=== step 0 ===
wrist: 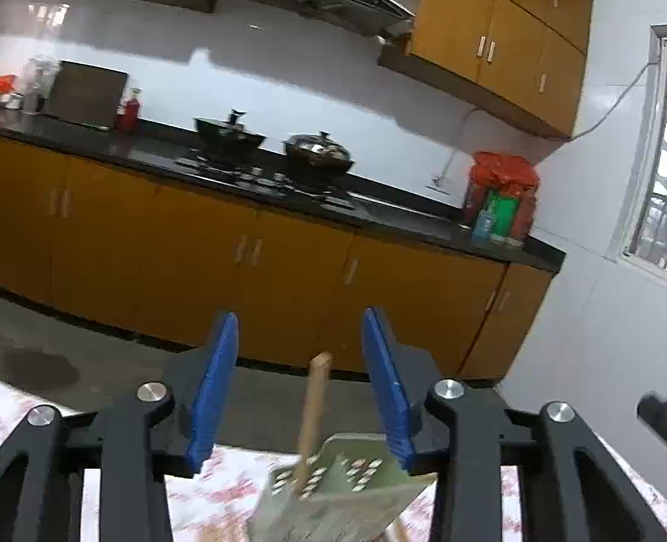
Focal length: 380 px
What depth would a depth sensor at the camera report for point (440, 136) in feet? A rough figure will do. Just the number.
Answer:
6
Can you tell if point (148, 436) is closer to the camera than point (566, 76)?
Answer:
yes
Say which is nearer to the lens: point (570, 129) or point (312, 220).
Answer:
point (312, 220)
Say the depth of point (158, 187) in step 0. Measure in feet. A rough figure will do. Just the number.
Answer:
4
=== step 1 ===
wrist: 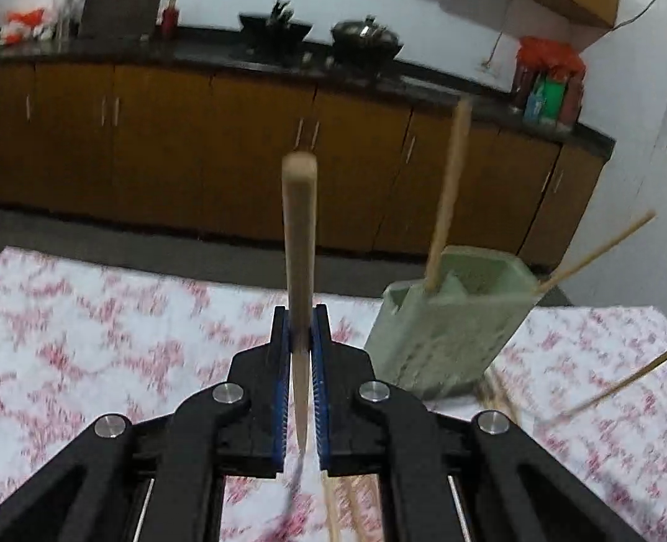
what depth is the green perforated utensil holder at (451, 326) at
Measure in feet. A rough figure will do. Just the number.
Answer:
1
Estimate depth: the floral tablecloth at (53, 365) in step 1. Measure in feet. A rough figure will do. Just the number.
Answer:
1
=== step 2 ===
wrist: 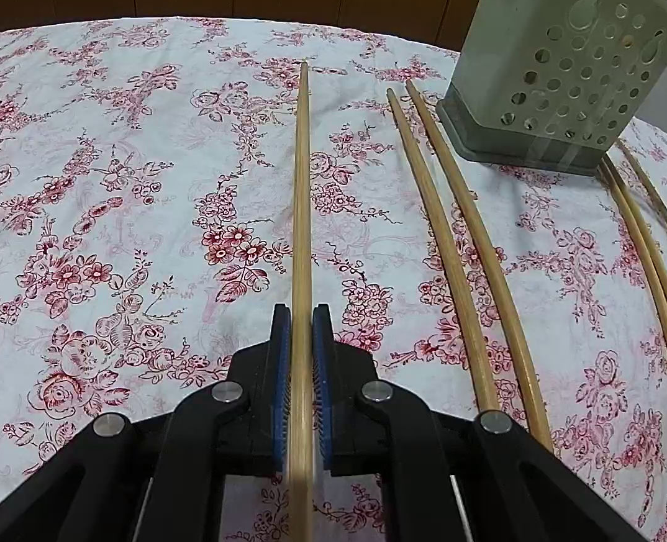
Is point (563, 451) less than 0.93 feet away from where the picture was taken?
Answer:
yes
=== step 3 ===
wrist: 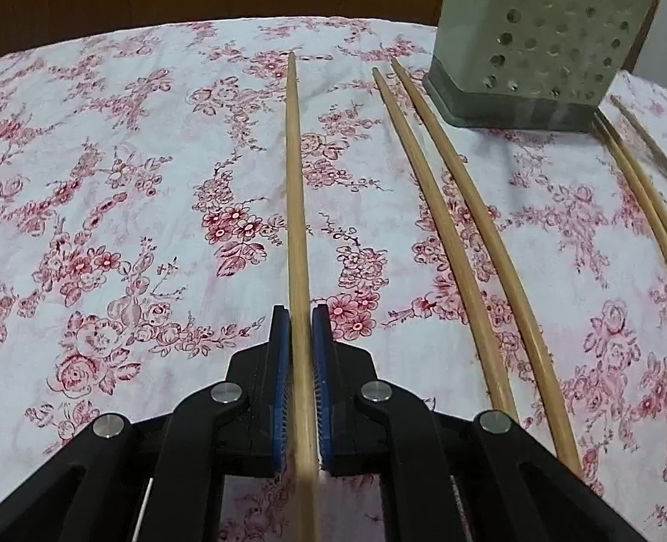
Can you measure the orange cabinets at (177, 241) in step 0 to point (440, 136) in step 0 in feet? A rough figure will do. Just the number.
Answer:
5
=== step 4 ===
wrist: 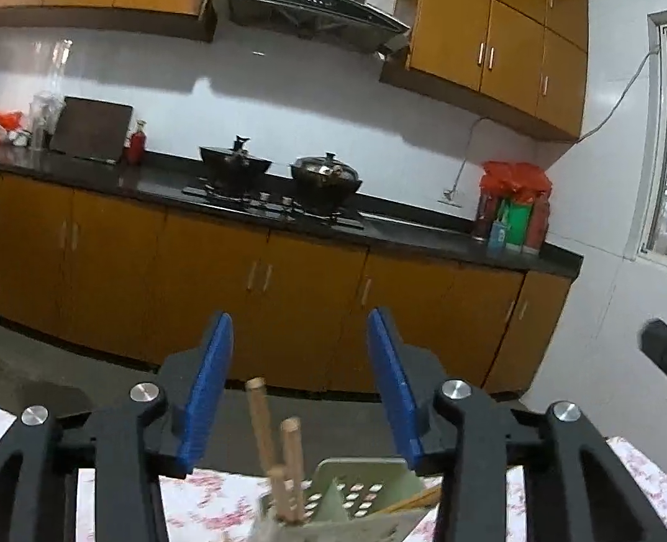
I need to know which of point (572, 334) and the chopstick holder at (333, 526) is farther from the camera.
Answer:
point (572, 334)
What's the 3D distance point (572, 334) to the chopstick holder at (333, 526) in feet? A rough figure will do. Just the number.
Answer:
6
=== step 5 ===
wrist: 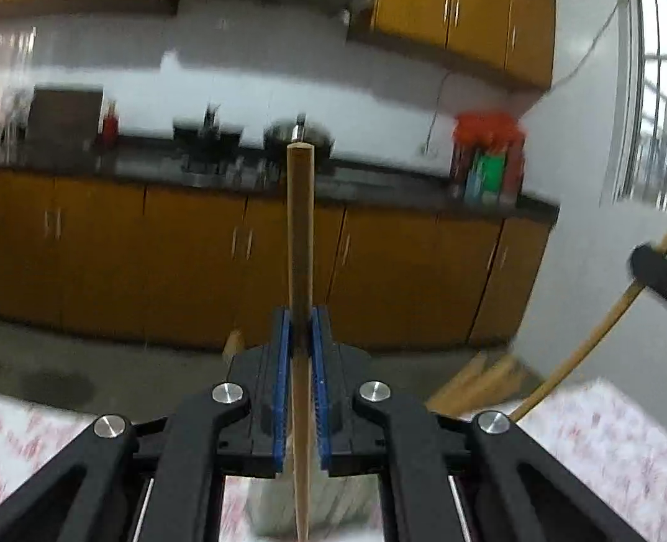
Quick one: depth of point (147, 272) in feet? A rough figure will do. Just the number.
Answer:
4
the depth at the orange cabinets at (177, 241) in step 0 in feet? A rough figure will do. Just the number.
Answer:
4
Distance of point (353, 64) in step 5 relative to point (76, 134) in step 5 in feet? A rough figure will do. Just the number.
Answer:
5
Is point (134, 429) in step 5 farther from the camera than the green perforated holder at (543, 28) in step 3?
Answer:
no
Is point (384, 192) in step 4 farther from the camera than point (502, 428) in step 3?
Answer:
yes
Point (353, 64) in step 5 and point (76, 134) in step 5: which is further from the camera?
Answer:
point (353, 64) in step 5
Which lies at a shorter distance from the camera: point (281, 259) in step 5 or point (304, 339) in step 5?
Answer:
point (304, 339) in step 5
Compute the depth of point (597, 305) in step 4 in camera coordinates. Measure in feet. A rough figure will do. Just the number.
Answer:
5
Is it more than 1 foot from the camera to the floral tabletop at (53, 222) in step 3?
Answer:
no
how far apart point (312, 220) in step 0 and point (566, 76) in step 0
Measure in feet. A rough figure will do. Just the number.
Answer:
5
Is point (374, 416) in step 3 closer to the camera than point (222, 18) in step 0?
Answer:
yes
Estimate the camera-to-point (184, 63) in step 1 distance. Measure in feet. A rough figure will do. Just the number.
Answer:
4
